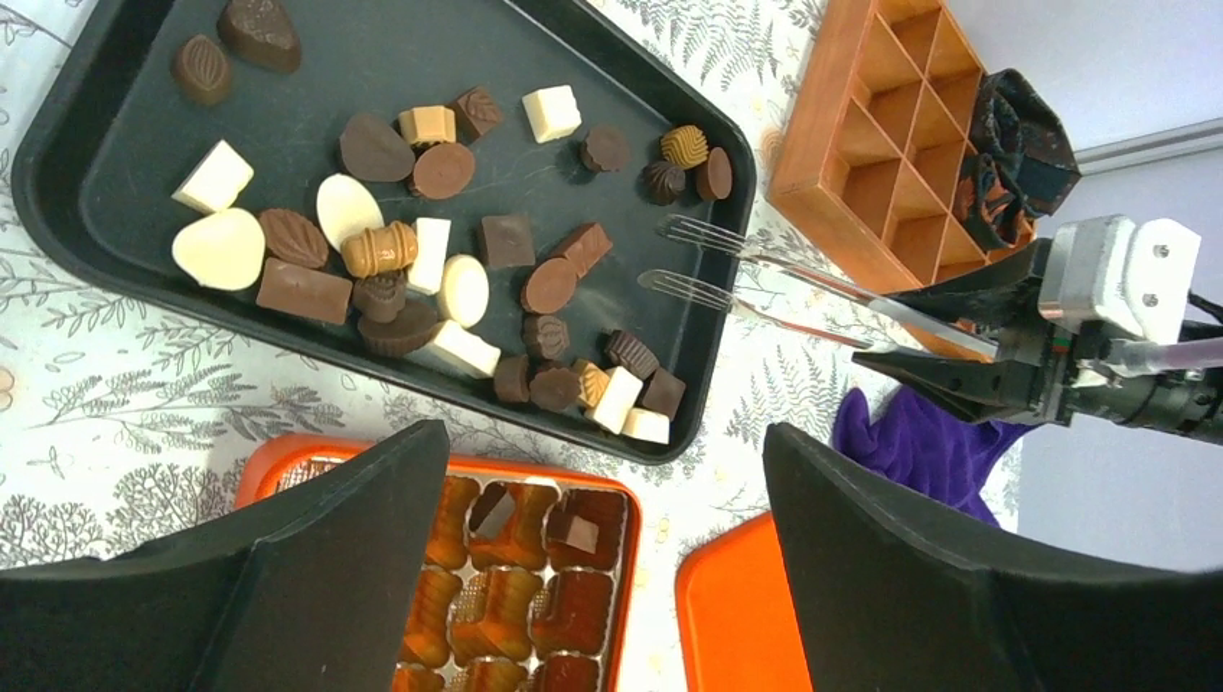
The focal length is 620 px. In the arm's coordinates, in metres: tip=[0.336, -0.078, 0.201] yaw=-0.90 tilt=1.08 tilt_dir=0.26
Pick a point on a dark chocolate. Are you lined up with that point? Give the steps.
Dark chocolate: at (303, 291)
Where the gripper would land if it went straight down: (373, 409)
Error right in the picture ≈ -0.037 m
Error up in the picture ≈ 0.052 m
Picture right, in the arm's axes = (cos(yaw), sin(yaw)) = (cos(-0.90), sin(-0.90)) = (0.622, -0.783)
Picture up, in the arm's axes = (-sin(yaw), cos(yaw)) = (0.783, 0.622)
Move = error right · picture right + error up · picture up = -0.037 · (0.622, -0.783) + 0.052 · (0.783, 0.622) = (0.018, 0.061) m
New position = tip + move = (0.336, -0.078) + (0.018, 0.061) = (0.354, -0.017) m
Length of the move = √(0.018² + 0.061²) = 0.064 m
Lined up (within 0.02 m)? 0.064 ≥ 0.02, so no
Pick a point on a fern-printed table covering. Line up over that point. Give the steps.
Fern-printed table covering: at (150, 395)
Where the gripper would land if it went straight down: (373, 409)
Error right in the picture ≈ -0.089 m
Error up in the picture ≈ 0.007 m
Picture right, in the arm's axes = (cos(yaw), sin(yaw)) = (cos(-0.90), sin(-0.90)) = (0.622, -0.783)
Picture up, in the arm's axes = (-sin(yaw), cos(yaw)) = (0.783, 0.622)
Move = error right · picture right + error up · picture up = -0.089 · (0.622, -0.783) + 0.007 · (0.783, 0.622) = (-0.050, 0.074) m
New position = tip + move = (0.336, -0.078) + (-0.050, 0.074) = (0.286, -0.004) m
Length of the move = √((-0.050)² + 0.074²) = 0.089 m
Lined up to begin with (within 0.02 m)? 0.089 ≥ 0.02, so no
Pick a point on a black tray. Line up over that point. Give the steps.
Black tray: at (401, 54)
Where the gripper would land if it went straight down: (373, 409)
Error right in the picture ≈ 0.006 m
Error up in the picture ≈ 0.181 m
Picture right, in the arm's axes = (cos(yaw), sin(yaw)) = (cos(-0.90), sin(-0.90)) = (0.622, -0.783)
Picture up, in the arm's axes = (-sin(yaw), cos(yaw)) = (0.783, 0.622)
Move = error right · picture right + error up · picture up = 0.006 · (0.622, -0.783) + 0.181 · (0.783, 0.622) = (0.145, 0.108) m
New position = tip + move = (0.336, -0.078) + (0.145, 0.108) = (0.481, 0.030) m
Length of the move = √(0.145² + 0.108²) = 0.181 m
Lined up to begin with (within 0.02 m)? 0.181 ≥ 0.02, so no
